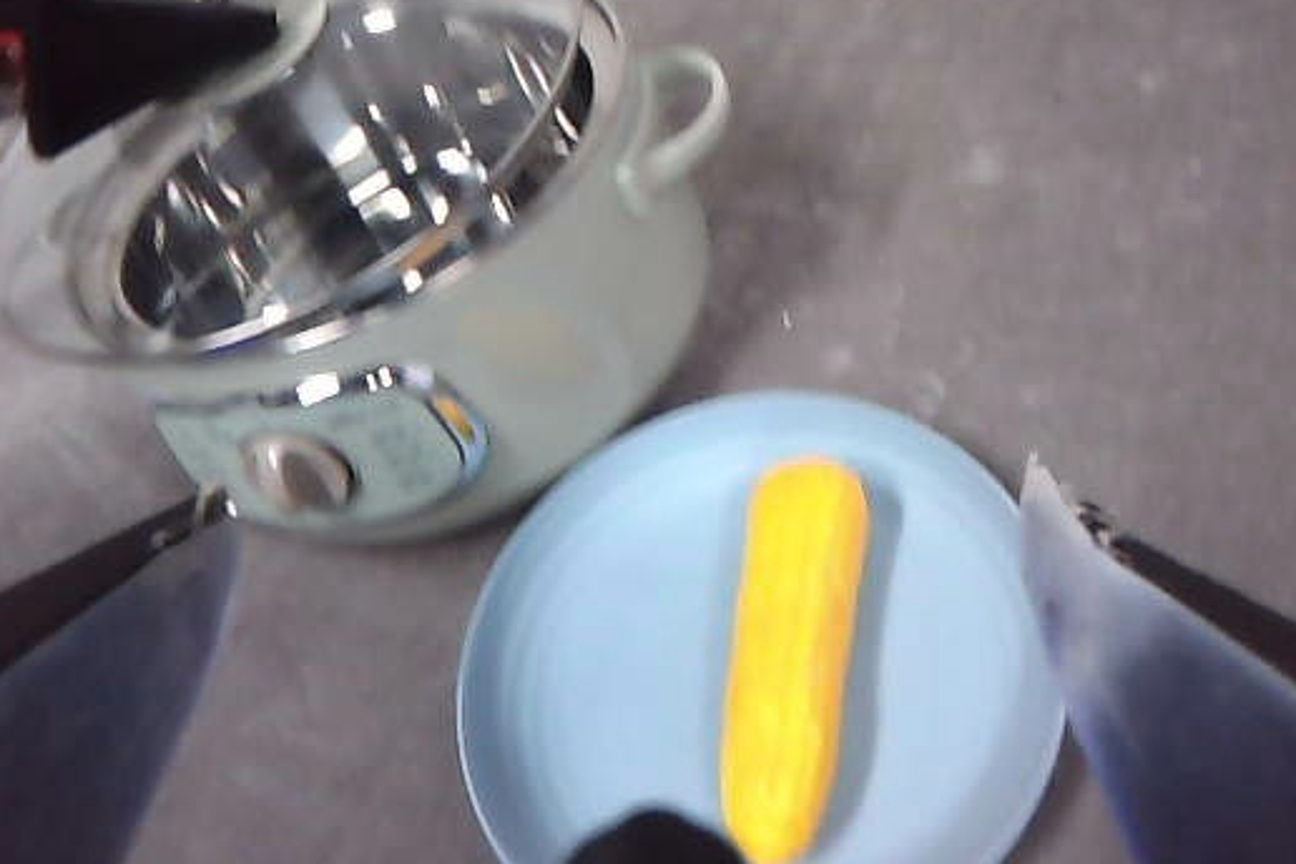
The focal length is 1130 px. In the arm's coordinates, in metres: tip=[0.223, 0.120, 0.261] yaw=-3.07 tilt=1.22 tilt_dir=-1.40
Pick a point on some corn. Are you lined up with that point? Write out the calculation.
Corn: pixel (797, 654)
Going straight down, the gripper lands: below the image
Offset right in the image ≈ -0.005 m
Offset up in the image ≈ 0.102 m
Image right, in the arm's axes = (cos(yaw), sin(yaw)) = (cos(-3.07), sin(-3.07)) = (-0.997, -0.072)
Image up, in the arm's axes = (-sin(yaw), cos(yaw)) = (0.072, -0.997)
Move = offset right × image right + offset up × image up = -0.005 × (-0.997, -0.072) + 0.102 × (0.072, -0.997) = (0.012, -0.101) m
Target = tip + move = (0.223, 0.120) + (0.012, -0.101) = (0.235, 0.019) m
Length of the move = √(0.012² + (-0.101)²) = 0.102 m
Lined up (within 0.02 m)? 0.102 ≥ 0.02, so no
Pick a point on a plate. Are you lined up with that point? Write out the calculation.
Plate: pixel (568, 704)
Going straight down, the gripper lands: below the image
Offset right in the image ≈ -0.090 m
Offset up in the image ≈ 0.117 m
Image right, in the arm's axes = (cos(yaw), sin(yaw)) = (cos(-3.07), sin(-3.07)) = (-0.997, -0.072)
Image up, in the arm's axes = (-sin(yaw), cos(yaw)) = (0.072, -0.997)
Move = offset right × image right + offset up × image up = -0.090 × (-0.997, -0.072) + 0.117 × (0.072, -0.997) = (0.098, -0.110) m
Target = tip + move = (0.223, 0.120) + (0.098, -0.110) = (0.321, 0.010) m
Length of the move = √(0.098² + (-0.110)²) = 0.147 m
Lined up (within 0.02 m)? 0.147 ≥ 0.02, so no
